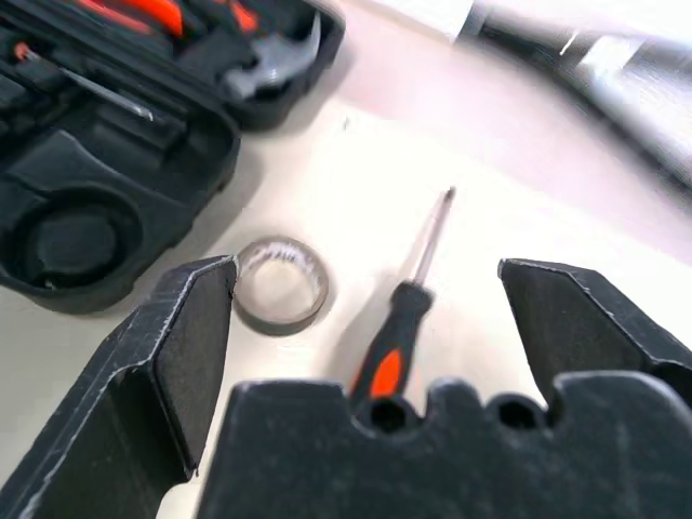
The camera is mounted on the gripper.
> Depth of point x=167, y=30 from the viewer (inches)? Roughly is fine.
~11 in
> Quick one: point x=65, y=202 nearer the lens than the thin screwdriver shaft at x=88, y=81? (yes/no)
yes
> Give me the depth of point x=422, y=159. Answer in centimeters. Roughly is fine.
~28 cm
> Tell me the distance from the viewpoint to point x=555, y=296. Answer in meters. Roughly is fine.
~0.08 m
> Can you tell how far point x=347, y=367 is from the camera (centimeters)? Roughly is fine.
~20 cm
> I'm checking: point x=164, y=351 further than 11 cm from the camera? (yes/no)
no
